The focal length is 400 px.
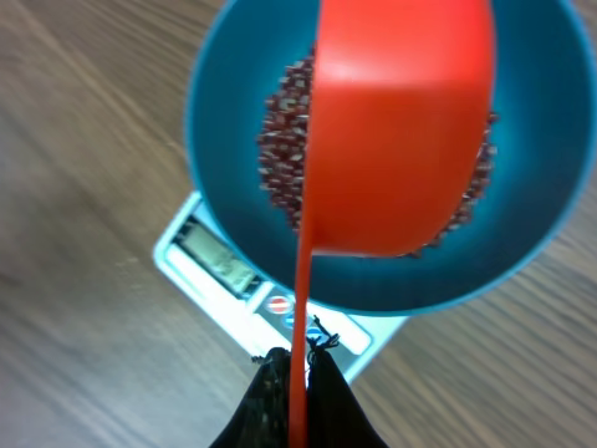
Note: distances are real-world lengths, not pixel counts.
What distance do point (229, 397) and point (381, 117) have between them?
24.8 centimetres

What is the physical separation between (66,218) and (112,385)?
0.419ft

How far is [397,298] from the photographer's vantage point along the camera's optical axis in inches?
6.78

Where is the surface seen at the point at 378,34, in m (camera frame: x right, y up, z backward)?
(0.016, 0.038, -0.080)

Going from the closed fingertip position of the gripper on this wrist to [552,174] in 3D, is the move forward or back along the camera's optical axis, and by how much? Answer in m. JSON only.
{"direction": "forward", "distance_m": 0.067}

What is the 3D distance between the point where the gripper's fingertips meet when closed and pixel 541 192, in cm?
13.2

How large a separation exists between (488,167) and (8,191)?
0.344 m

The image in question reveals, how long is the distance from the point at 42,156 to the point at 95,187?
0.053 meters

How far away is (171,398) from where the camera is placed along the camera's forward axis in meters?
0.283

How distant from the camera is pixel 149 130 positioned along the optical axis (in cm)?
29.7

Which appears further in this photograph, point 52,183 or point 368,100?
point 52,183

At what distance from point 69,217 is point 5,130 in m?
0.093

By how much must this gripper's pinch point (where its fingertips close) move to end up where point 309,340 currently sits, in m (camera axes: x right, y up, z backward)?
(0.004, -0.036, -0.151)

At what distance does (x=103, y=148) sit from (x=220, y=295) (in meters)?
0.146

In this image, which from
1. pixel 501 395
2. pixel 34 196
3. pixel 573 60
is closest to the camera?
pixel 573 60

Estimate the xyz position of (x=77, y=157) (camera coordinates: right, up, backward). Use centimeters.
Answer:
(-16.7, 5.0, -30.8)

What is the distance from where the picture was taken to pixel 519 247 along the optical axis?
0.522 feet

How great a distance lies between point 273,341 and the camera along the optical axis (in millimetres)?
255

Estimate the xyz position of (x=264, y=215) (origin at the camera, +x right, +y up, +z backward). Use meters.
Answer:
(-0.017, 0.004, -0.206)

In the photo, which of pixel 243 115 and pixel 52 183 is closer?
pixel 243 115

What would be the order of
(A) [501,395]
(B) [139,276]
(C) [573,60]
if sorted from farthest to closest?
(B) [139,276]
(A) [501,395]
(C) [573,60]

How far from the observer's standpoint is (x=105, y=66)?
0.308 metres

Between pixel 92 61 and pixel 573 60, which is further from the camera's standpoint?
pixel 92 61

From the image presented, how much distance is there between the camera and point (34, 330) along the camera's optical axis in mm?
308

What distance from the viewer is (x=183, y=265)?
0.883ft

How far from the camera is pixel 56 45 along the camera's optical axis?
31.7cm

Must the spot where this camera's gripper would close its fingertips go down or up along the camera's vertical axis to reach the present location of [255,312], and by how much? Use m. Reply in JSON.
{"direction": "down", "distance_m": 0.022}
